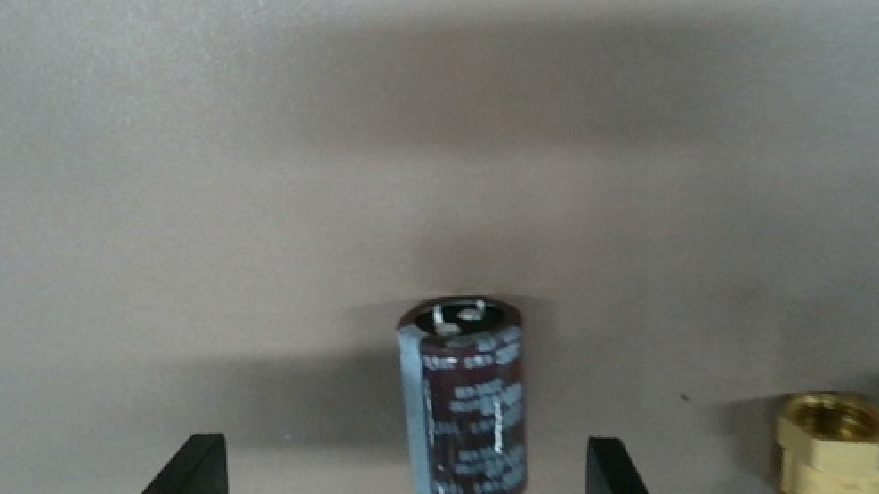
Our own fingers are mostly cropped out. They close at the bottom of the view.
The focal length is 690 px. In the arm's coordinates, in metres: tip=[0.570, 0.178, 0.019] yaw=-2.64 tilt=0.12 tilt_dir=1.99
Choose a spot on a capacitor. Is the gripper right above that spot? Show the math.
Capacitor: pixel (467, 406)
Where the gripper would land: (406, 472)
Offset right in the image ≈ 0.016 m
Offset up in the image ≈ 0.020 m
Image right, in the arm's axes = (cos(yaw), sin(yaw)) = (cos(-2.64), sin(-2.64)) = (-0.877, -0.481)
Image up, in the arm's axes = (-sin(yaw), cos(yaw)) = (0.481, -0.877)
Move = offset right × image right + offset up × image up = 0.016 × (-0.877, -0.481) + 0.020 × (0.481, -0.877) = (-0.004, -0.025) m
New position = tip + move = (0.570, 0.178) + (-0.004, -0.025) = (0.566, 0.153) m
Distance to move = √((-0.004)² + (-0.025)²) = 0.025 m
Lined up (within 0.02 m)? 0.025 ≥ 0.02, so no
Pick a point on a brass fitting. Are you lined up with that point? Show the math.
Brass fitting: pixel (837, 471)
Where the gripper would land: (406, 472)
Offset right in the image ≈ 0.105 m
Offset up in the image ≈ -0.002 m
Image right, in the arm's axes = (cos(yaw), sin(yaw)) = (cos(-2.64), sin(-2.64)) = (-0.877, -0.481)
Image up, in the arm's axes = (-sin(yaw), cos(yaw)) = (0.481, -0.877)
Move = offset right × image right + offset up × image up = 0.105 × (-0.877, -0.481) + (-0.002) × (0.481, -0.877) = (-0.093, -0.049) m
New position = tip + move = (0.570, 0.178) + (-0.093, -0.049) = (0.477, 0.129) m
Distance to move = √((-0.093)² + (-0.049)²) = 0.105 m
Lined up (within 0.02 m)? 0.105 ≥ 0.02, so no
